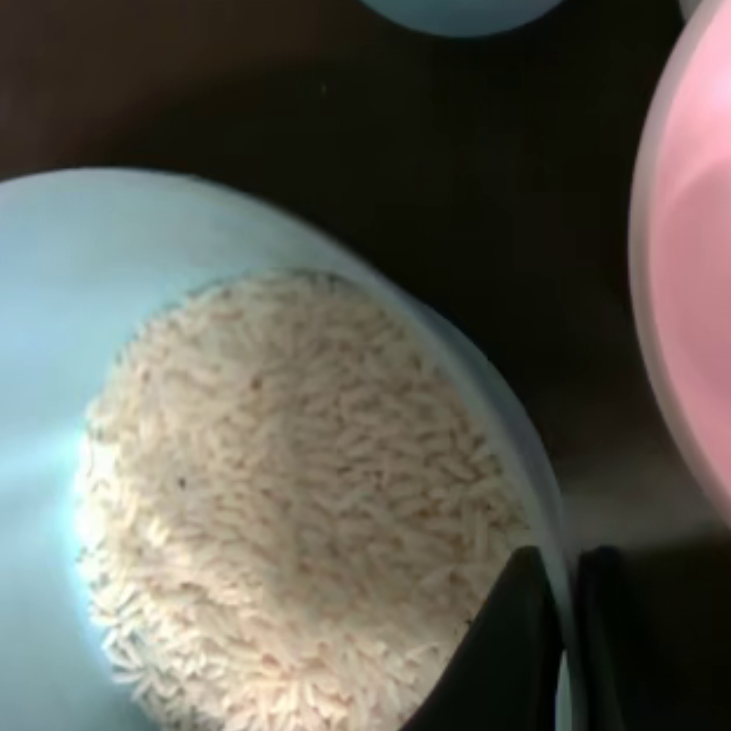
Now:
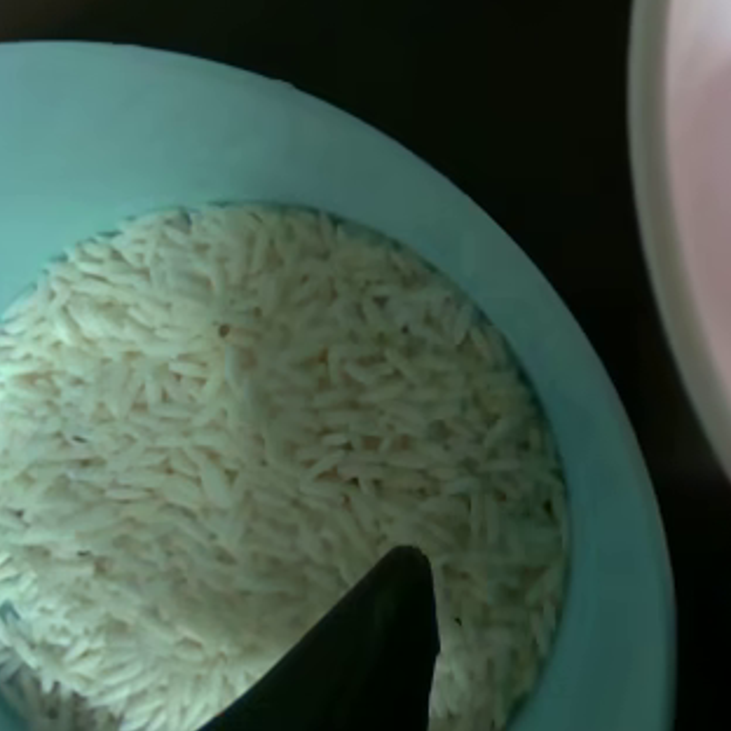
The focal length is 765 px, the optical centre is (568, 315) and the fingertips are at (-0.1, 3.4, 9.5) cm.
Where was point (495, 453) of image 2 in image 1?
[480, 472]
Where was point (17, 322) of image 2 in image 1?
[112, 389]
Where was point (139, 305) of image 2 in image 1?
[196, 370]
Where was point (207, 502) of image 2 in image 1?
[268, 535]
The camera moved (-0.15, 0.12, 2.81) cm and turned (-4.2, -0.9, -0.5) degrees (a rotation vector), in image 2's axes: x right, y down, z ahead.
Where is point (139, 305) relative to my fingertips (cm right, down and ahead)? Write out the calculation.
In image 1: (196, 370)
Lens distortion: small
Corrected for the turn = (196, 370) rotated by (4.2, 0.9, 0.5) degrees = (211, 310)
Shift in x = 211 - 139 = 72 px
Pixels from centre = 211 - 568 = -357 px
Depth = (focal length × move right - pixels from centre × move ahead) / shift = (765 × (-0.15) - (-357) × 2.81) / 72 = (-114.75 - (-1003.17)) / 72 = 888.42 / 72 = 12.3 cm
Right of the camera = (x - centre x) × depth / focal length = (139 - 568) × 12.3 / 765 = -6.9 cm
Down from the camera = (y - centre y) × depth / focal length = (305 - 315) × 12.3 / 765 = -0.2 cm
Offset = (right, down, depth) - fingertips = (-6.9, -0.2, 12.3) - (-0.1, 3.4, 9.5) = (-6.8, -3.6, 2.8) cm
If I closed now, would that point be between the fingertips? no
